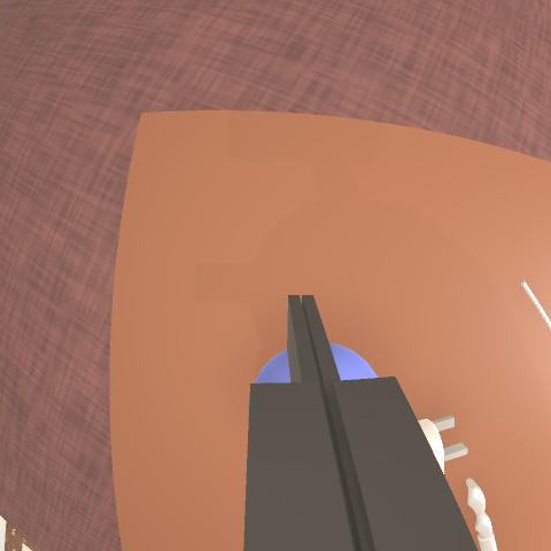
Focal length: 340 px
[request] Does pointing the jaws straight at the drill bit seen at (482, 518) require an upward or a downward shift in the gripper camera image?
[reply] down
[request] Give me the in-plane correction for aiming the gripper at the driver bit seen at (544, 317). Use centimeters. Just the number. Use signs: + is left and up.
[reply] (-17.1, -2.9)
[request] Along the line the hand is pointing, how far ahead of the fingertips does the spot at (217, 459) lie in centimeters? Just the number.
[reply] 3.6
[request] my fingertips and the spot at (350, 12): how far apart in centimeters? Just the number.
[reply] 22.6
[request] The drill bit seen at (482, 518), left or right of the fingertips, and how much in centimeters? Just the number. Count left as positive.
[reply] -14.0
